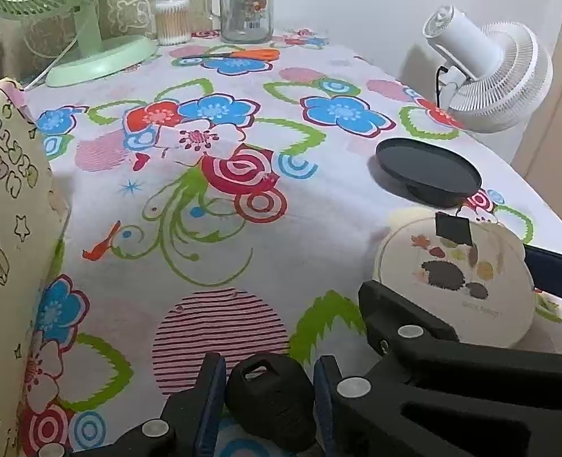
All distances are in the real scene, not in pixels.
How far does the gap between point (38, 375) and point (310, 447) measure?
12.1 cm

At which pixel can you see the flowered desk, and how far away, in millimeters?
[205, 194], 205 millimeters

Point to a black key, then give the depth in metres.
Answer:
[271, 401], 0.108 metres

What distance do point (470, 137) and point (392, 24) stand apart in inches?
20.66

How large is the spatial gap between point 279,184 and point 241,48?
0.334 m

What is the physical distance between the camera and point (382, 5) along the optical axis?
2.026 ft

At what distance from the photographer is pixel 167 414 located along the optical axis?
0.080 meters

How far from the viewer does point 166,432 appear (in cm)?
6.9

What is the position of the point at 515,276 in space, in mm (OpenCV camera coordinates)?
(101, 17, 125)

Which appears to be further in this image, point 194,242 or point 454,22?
point 454,22

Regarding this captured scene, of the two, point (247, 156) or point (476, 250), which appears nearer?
point (476, 250)

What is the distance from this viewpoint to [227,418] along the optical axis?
11.4 cm

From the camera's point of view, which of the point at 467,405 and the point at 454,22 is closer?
the point at 467,405

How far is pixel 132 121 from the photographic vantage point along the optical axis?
0.914 feet

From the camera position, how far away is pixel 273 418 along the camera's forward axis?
4.11 inches

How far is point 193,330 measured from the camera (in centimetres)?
14.1

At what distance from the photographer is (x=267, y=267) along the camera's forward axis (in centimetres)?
16.8

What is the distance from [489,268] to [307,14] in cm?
64.2

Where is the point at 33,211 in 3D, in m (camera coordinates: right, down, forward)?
(-0.123, -0.013, 0.142)
